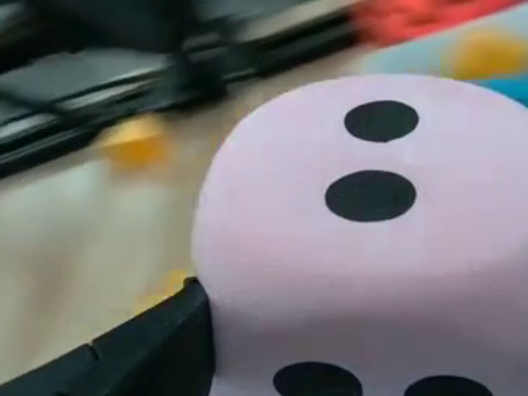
How far are the gripper fingertips from the yellow block near 489,54 (inches)?
Answer:
approx. 13.1 in
In its own camera frame, must the tool tip rise or drop to point straight at the pink die?
Answer:
up
